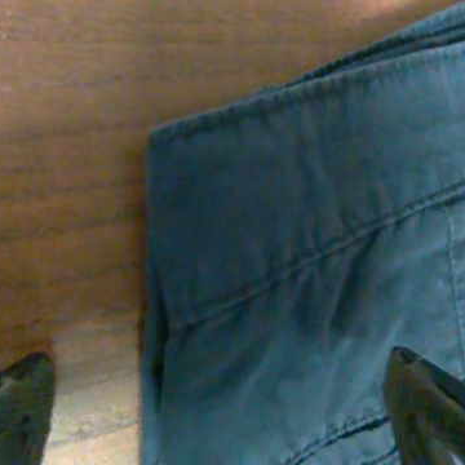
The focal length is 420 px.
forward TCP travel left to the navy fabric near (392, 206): 0.056 metres
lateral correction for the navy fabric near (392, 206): right
